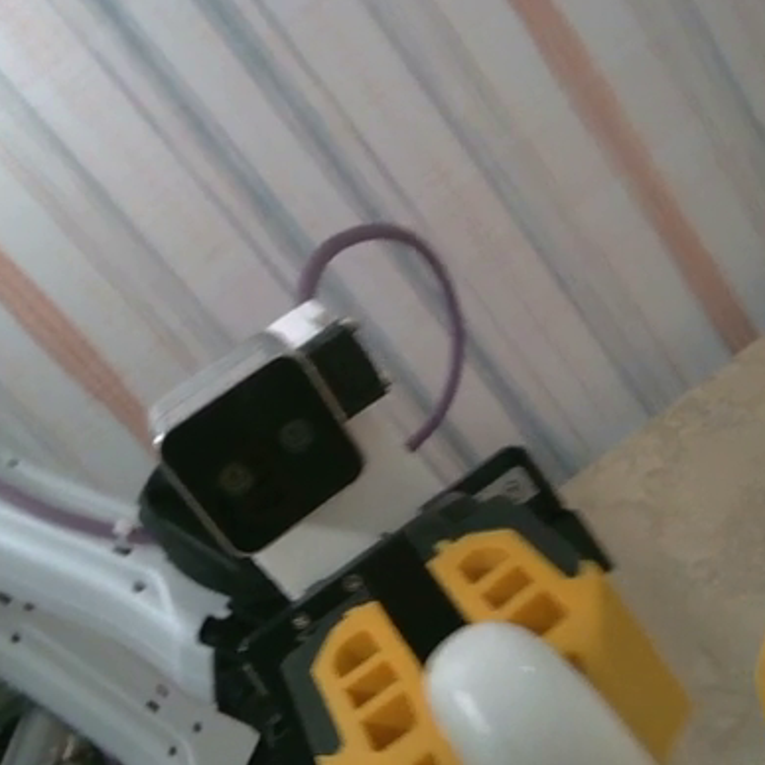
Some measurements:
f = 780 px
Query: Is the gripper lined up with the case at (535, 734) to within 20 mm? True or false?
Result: False
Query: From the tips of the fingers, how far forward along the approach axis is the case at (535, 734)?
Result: That'd be 0.5 cm.
